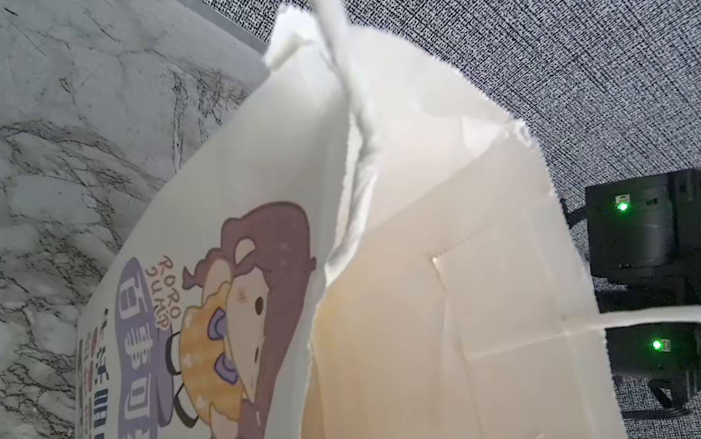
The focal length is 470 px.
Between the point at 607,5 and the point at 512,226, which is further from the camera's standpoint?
the point at 607,5

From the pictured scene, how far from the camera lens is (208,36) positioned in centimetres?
47.5

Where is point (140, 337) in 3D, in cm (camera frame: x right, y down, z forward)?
(-7.1, 3.7, 14.5)

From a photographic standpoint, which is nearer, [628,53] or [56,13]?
[56,13]

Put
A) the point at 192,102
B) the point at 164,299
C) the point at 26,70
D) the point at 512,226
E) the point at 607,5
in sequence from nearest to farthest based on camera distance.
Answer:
the point at 164,299
the point at 512,226
the point at 26,70
the point at 192,102
the point at 607,5

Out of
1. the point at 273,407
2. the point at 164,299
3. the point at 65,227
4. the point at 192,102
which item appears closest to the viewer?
the point at 273,407

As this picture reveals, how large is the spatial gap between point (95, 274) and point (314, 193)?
0.270 m

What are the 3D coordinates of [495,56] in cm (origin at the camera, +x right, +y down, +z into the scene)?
(16.2, -17.1, 60.7)

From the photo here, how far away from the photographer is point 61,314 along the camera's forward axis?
11.07 inches

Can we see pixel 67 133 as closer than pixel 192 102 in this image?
Yes

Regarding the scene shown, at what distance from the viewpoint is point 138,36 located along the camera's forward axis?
0.416 meters

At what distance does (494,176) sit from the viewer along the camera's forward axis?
0.178 metres

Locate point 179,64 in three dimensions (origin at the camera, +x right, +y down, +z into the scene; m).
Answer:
(-0.159, -0.131, 0.435)

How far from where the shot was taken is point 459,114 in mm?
170

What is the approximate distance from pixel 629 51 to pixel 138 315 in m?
0.635

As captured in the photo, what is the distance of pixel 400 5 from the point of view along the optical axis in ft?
1.800

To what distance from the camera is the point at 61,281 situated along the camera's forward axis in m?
0.289

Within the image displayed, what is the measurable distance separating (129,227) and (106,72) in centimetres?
12.8

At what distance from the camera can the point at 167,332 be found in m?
0.132

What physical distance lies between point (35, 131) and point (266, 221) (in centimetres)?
30.0

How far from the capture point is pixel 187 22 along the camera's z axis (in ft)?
1.517

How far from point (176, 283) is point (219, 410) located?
0.043m

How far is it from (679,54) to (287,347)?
26.67 inches
